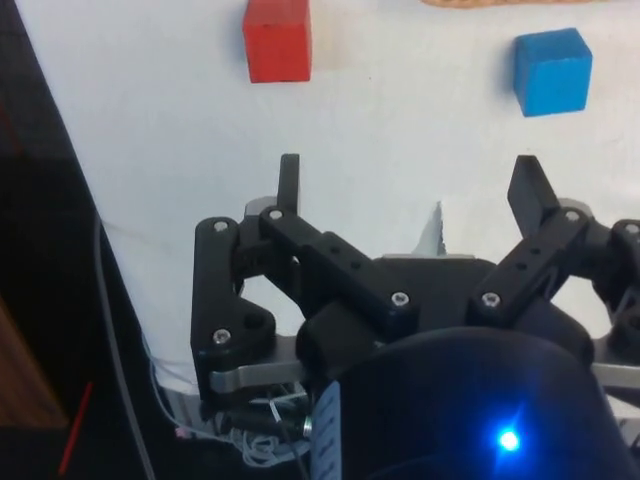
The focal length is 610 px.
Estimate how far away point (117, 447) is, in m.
1.040
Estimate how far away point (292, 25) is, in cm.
46.2
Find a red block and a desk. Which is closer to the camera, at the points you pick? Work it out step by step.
Red block: pixel (278, 39), depth ≈ 47.2 cm
Desk: pixel (400, 131), depth ≈ 58.5 cm
Depths: 47.2 < 58.5
Closer to the camera: red block
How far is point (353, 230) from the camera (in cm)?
67.8
